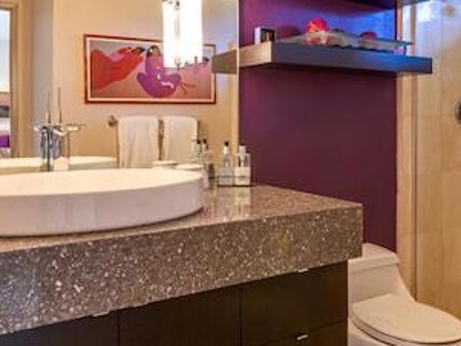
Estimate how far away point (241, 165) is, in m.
1.78
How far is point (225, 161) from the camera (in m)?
1.80
